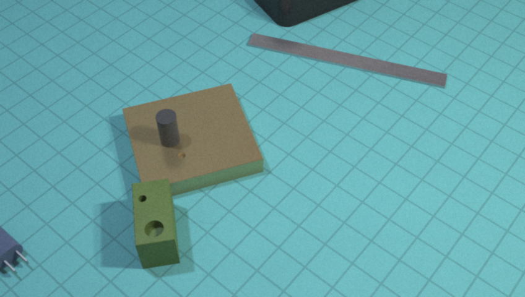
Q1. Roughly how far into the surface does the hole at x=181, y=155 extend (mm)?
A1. 3 millimetres

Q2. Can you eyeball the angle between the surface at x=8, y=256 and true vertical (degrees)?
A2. 0°

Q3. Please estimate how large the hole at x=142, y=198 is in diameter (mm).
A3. 8 millimetres

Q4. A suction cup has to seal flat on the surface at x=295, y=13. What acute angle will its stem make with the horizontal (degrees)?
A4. 0°

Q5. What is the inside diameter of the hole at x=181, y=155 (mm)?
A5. 8 millimetres

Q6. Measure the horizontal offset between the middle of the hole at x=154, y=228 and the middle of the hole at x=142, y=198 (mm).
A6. 35 millimetres

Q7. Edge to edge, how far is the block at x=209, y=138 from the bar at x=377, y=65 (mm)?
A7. 88 millimetres

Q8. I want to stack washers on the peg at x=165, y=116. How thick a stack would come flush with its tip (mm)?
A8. 36 millimetres

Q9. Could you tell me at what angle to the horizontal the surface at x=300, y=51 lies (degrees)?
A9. 0°

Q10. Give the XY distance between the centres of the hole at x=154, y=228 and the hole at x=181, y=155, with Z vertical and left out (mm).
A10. 99 millimetres

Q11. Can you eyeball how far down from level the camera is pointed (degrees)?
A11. 51°

